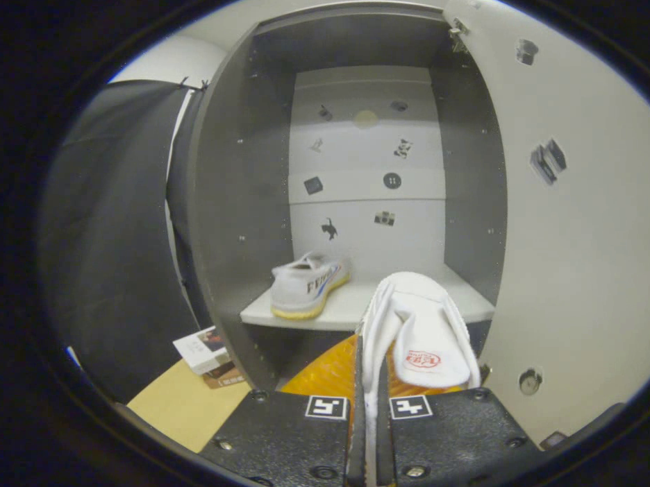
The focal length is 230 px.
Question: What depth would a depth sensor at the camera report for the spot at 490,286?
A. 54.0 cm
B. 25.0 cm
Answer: B

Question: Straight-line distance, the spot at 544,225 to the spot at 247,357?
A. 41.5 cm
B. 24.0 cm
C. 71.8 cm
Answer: A

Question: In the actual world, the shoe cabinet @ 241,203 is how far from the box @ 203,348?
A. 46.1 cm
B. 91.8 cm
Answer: A

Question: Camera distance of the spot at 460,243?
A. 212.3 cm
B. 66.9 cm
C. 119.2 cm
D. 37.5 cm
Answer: D

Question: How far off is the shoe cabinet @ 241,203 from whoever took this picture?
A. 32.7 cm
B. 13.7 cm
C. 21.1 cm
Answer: A

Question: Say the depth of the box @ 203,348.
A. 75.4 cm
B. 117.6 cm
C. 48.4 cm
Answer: C

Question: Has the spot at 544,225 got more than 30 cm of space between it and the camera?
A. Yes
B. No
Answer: B

